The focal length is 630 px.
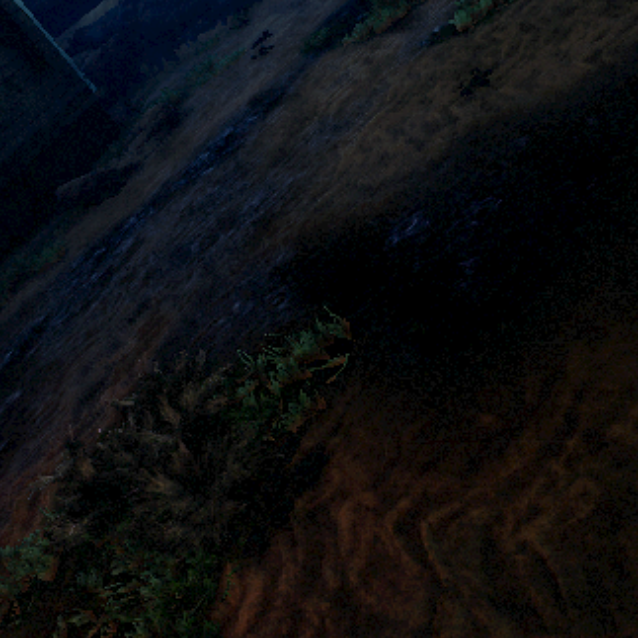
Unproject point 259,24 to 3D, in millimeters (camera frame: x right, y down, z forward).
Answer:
(-1350, -7511, 17842)

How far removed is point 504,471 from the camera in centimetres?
263

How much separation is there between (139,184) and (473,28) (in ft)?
22.2

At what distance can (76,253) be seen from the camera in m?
10.9

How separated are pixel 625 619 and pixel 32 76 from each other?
17.2 meters

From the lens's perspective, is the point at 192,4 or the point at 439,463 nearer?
the point at 439,463

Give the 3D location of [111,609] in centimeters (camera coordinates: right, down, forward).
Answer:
(-109, 157, 343)

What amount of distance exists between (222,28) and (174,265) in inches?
576

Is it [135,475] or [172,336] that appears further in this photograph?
[172,336]

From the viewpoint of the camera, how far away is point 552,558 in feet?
7.26

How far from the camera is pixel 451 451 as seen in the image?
2.93 metres

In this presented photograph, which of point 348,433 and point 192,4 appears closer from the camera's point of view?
point 348,433

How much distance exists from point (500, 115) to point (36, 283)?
27.2 feet

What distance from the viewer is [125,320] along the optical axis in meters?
7.26

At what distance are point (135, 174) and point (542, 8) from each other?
8473 mm

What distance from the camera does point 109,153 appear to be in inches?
607

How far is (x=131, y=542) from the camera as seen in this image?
376 cm

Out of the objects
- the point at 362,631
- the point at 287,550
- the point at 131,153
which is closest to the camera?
the point at 362,631

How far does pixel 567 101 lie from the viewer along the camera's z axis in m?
4.81

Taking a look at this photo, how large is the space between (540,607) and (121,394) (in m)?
4.41

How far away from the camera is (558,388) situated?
2811mm

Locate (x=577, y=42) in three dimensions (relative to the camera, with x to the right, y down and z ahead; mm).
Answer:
(2253, -2351, 5455)

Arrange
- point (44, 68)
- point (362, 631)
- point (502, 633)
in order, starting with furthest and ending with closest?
point (44, 68)
point (362, 631)
point (502, 633)
